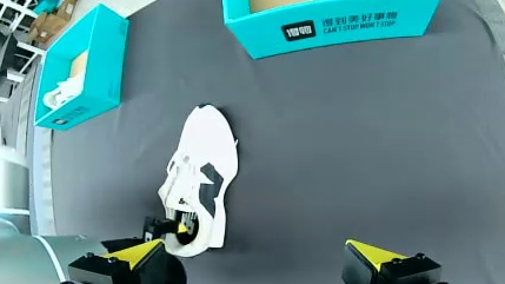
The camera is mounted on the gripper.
Q1. Please check if the white shoe near (203, 170)'s width goes beyond 11 inches. True or false?
A1. false

Q2. What is the depth value of the white shoe near (203, 170)?
A2. 17.2 inches

